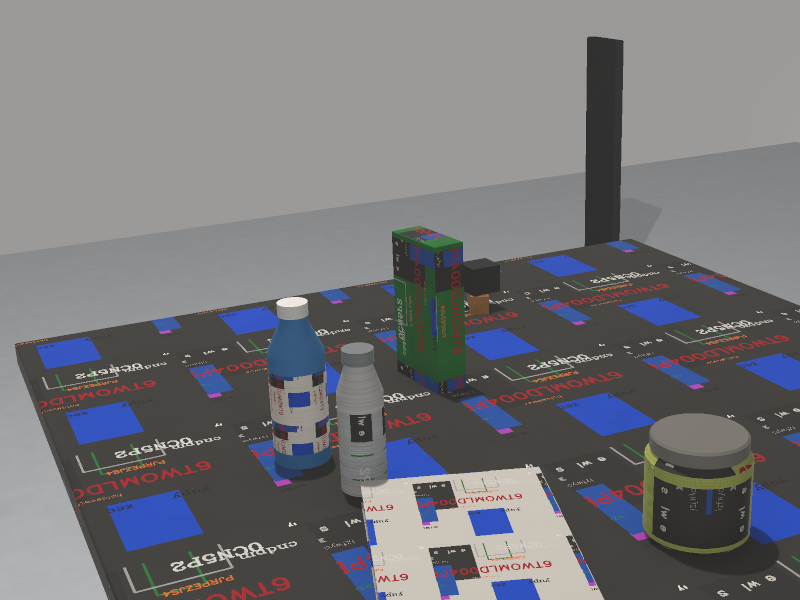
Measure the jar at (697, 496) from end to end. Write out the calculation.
True size ~ 11.9 cm
Opposite edges: (696, 555), (700, 414)
Size in the image = sqrt((700 - 696)**2 + (555 - 414)**2) = 141 px
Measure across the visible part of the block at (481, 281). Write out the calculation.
True size ~ 4.7 cm
Opposite edges: (481, 259), (482, 294)
Size in the image = sqrt((482 - 481)**2 + (294 - 259)**2) = 35 px
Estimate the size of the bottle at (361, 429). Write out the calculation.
True size ~ 12.8 cm
Opposite edges: (357, 343), (364, 480)
Size in the image = sqrt((364 - 357)**2 + (480 - 343)**2) = 137 px
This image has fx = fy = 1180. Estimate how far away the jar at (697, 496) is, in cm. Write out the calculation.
Depth = focal length * true size / size in the image = 1180 * 11.9 / 141 = 99.6 cm
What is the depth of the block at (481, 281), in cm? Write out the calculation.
Depth = focal length * true size / size in the image = 1180 * 4.7 / 35 = 158.5 cm
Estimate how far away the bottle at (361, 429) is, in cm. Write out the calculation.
Depth = focal length * true size / size in the image = 1180 * 12.8 / 137 = 110.2 cm
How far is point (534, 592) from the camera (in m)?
0.892
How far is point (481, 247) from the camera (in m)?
5.124
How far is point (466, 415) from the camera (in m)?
1.258
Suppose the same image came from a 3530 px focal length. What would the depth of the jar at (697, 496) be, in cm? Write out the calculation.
Depth = focal length * true size / size in the image = 3530 * 11.9 / 141 = 297.9 cm
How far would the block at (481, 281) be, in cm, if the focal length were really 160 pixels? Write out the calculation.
Depth = focal length * true size / size in the image = 160 * 4.7 / 35 = 21.5 cm
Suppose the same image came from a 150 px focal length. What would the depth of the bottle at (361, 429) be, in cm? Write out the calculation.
Depth = focal length * true size / size in the image = 150 * 12.8 / 137 = 14.0 cm
